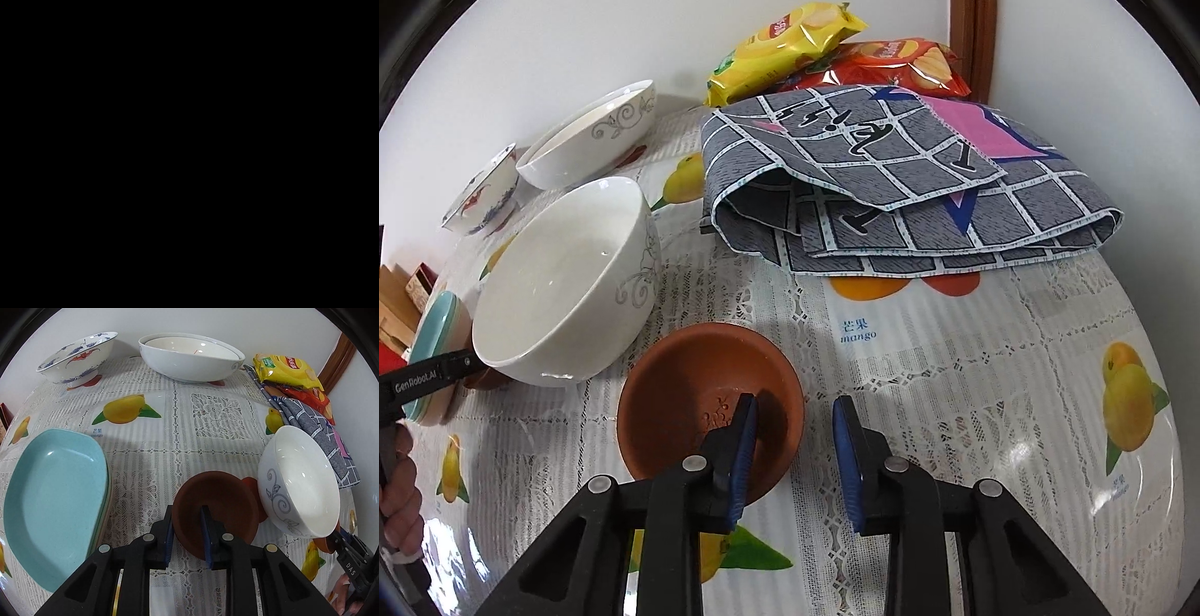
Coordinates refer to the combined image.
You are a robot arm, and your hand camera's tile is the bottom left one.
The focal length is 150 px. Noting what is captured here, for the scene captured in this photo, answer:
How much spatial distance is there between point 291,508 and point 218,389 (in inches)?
8.91

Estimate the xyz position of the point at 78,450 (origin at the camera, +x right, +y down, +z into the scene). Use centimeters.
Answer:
(-10.5, -2.1, 11.1)

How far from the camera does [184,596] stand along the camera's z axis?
9.6 cm

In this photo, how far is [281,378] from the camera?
22.8cm

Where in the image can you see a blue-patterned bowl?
(78, 354)

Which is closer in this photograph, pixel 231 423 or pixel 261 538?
pixel 261 538

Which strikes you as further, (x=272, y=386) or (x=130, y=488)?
(x=272, y=386)

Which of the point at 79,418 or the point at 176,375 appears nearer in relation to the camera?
the point at 79,418

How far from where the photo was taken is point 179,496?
106 mm

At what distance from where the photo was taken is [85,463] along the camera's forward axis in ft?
0.369

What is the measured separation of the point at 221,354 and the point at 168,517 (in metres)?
0.325

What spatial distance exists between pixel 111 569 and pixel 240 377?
38.5cm

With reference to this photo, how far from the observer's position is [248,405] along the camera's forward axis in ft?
0.689

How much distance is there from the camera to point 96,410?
0.157 meters

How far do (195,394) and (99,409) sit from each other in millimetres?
141

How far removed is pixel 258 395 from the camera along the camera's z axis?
0.247 meters

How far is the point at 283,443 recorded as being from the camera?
13.0cm

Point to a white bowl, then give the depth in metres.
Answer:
(300, 478), 0.146 metres

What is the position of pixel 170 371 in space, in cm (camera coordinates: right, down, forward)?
(-2.6, -15.2, 18.0)
